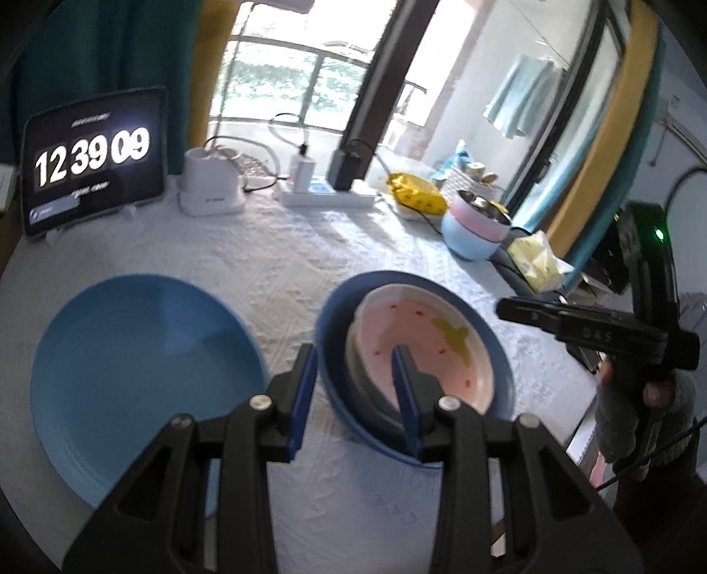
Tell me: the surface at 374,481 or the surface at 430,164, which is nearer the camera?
The surface at 374,481, I think.

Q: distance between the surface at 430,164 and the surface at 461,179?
The distance is about 198.3 centimetres.

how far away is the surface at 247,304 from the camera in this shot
It's about 25.7 centimetres away.

